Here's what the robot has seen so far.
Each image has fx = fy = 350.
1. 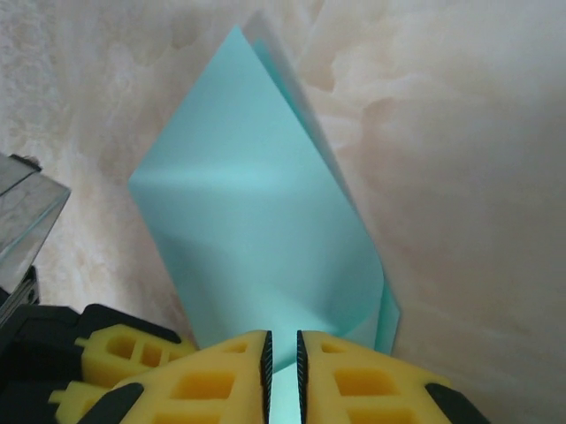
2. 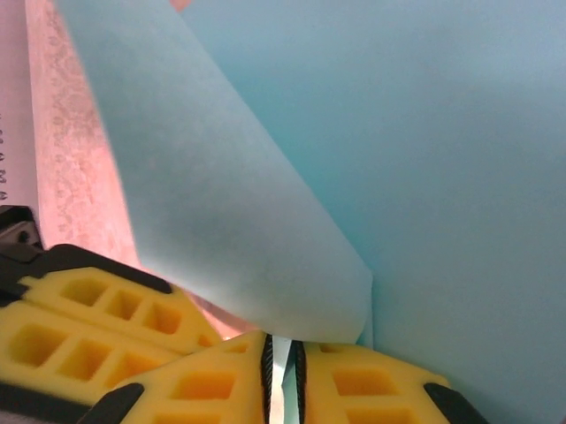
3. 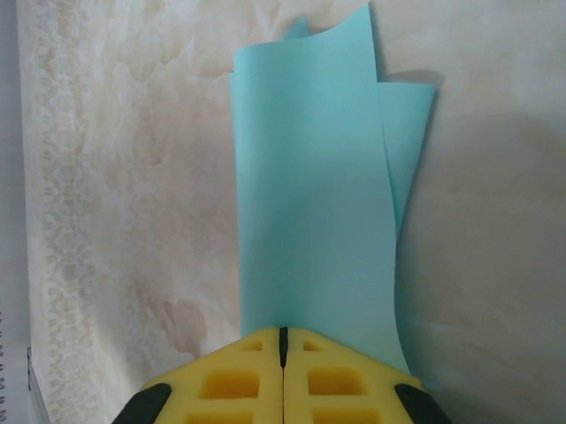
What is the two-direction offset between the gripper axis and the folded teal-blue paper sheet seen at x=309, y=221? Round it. Right: 0.01 m and up: 0.03 m.
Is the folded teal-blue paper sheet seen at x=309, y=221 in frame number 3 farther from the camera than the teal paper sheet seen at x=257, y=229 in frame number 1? No.
